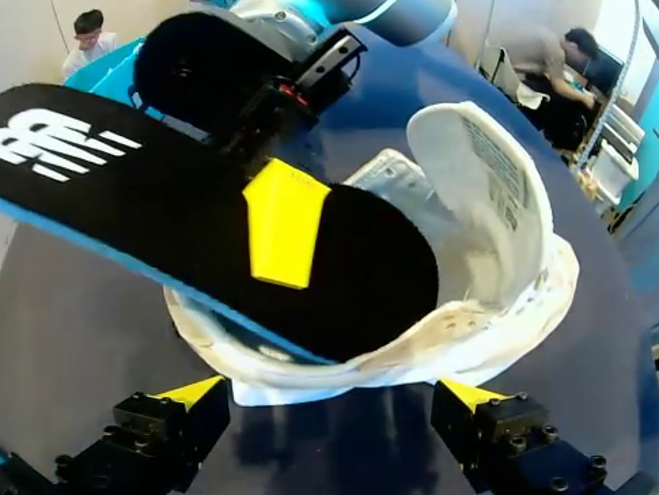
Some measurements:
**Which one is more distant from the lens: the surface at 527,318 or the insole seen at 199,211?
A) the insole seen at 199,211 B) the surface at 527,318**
B

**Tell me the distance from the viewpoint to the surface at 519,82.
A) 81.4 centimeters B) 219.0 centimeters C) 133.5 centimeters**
C

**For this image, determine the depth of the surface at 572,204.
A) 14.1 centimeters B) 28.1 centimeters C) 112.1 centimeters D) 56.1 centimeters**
B

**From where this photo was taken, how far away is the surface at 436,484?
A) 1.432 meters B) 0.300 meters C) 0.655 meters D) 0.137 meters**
D

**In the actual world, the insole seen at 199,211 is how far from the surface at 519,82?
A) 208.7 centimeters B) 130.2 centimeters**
A

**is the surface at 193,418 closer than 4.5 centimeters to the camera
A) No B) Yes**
A

